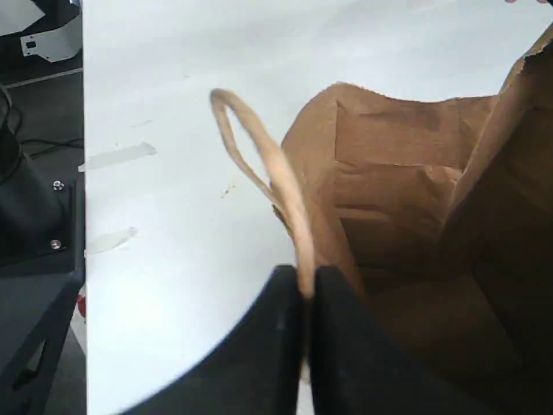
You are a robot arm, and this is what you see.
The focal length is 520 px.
### Can you see whether pixel [233, 29] or pixel [209, 293] is farther from the camera?
A) pixel [233, 29]
B) pixel [209, 293]
A)

### Need depth of pixel [162, 159] from the camera.
A) 56 centimeters
B) 32 centimeters
C) 18 centimeters
A)

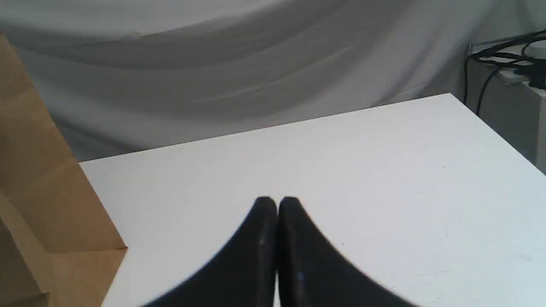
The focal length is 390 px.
### Can you see whether pixel [191, 285] or pixel [235, 142] is farther from the camera?
A) pixel [191, 285]
B) pixel [235, 142]
B)

### Need depth of pixel [273, 94] from the camera.
A) 207 centimeters
B) 117 centimeters
C) 66 centimeters
C)

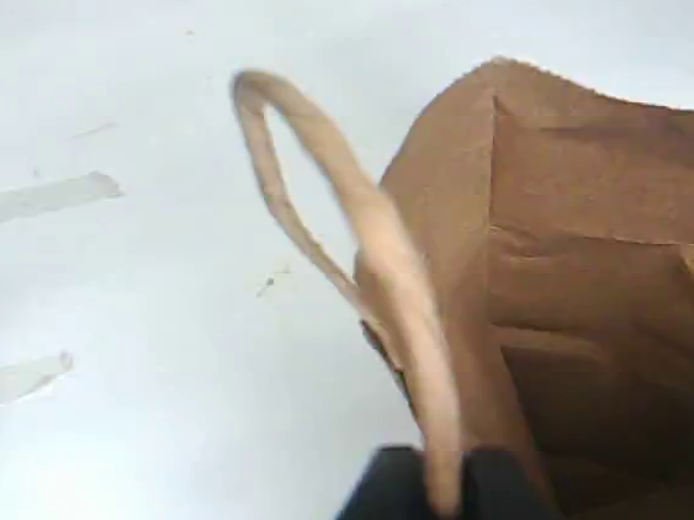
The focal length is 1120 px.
### Can you see whether pixel [67, 502] or pixel [588, 459] is farther from the camera?
A) pixel [588, 459]
B) pixel [67, 502]
B)

### Need depth of pixel [200, 237] from the camera.
A) 35 centimeters
B) 56 centimeters
B)

